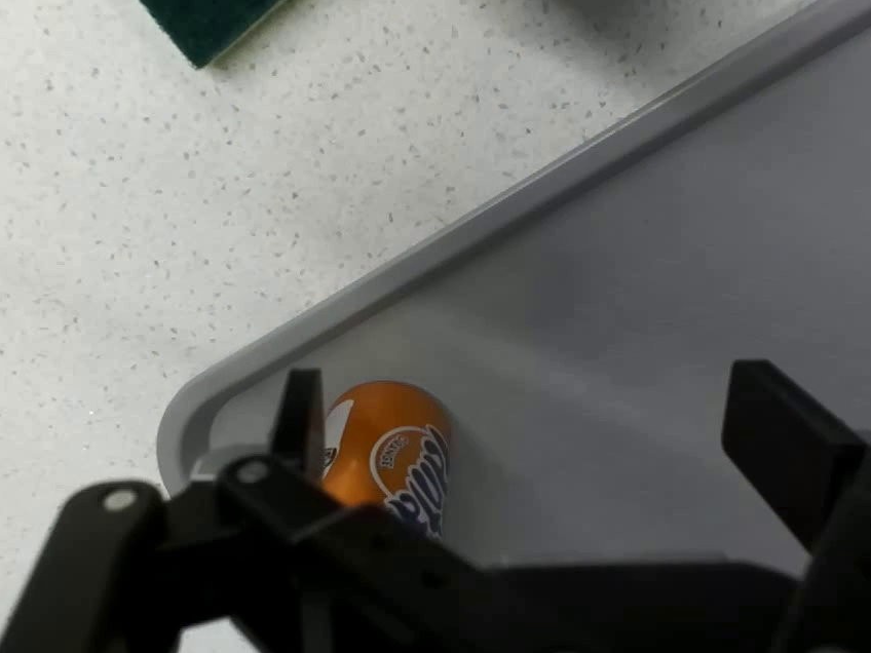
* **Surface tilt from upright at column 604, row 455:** 90°
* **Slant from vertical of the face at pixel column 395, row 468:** 0°
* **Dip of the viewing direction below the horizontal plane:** 63°
